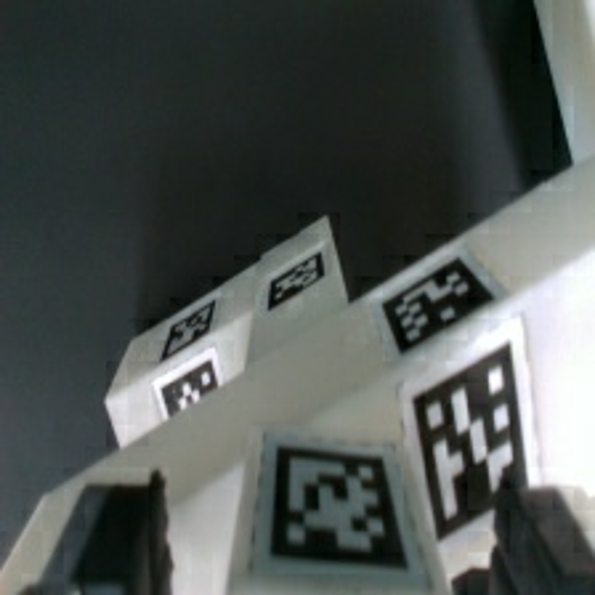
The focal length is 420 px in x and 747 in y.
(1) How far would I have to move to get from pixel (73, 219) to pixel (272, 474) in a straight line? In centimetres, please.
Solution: 14.2 centimetres
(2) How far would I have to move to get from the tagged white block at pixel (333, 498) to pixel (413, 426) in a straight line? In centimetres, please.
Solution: 2.6 centimetres
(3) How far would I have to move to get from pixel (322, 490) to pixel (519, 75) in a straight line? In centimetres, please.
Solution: 14.9 centimetres
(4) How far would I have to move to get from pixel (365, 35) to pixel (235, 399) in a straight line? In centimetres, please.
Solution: 10.5 centimetres
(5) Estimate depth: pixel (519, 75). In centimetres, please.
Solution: 17.0 centimetres
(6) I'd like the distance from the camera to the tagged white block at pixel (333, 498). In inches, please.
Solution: 2.6 inches
